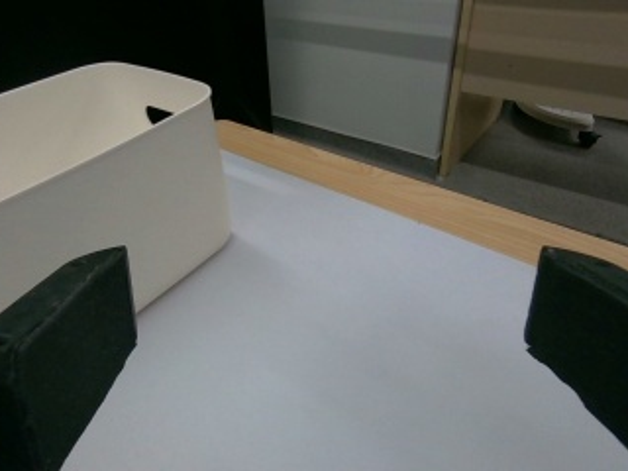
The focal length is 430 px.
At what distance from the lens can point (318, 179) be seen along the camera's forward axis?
0.53 metres

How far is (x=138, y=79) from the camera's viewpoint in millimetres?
391

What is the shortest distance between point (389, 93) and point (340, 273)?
1264 millimetres

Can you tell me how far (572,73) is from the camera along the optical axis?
46.66 inches

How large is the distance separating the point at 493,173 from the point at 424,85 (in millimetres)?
442

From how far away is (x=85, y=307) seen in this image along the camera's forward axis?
7.3cm

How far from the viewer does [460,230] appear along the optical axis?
438 mm

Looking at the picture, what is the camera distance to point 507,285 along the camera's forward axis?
352 mm

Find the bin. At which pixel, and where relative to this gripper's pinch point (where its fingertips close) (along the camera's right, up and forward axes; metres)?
[42, 197], offset (-0.159, 0.028, 0.124)

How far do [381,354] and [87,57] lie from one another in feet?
3.64

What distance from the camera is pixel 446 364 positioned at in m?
0.30

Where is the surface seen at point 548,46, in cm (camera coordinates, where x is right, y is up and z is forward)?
(63.5, 51.4, 118.5)

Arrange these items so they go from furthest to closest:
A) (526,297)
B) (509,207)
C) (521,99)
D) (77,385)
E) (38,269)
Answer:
(509,207) > (521,99) > (526,297) > (38,269) > (77,385)

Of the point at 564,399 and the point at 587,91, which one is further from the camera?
the point at 587,91

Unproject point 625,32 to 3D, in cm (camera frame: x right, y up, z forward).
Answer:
(75.7, 49.6, 107.5)

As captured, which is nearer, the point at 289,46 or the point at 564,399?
the point at 564,399

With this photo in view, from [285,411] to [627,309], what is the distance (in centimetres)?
24.1

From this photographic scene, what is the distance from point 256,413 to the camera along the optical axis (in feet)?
0.91
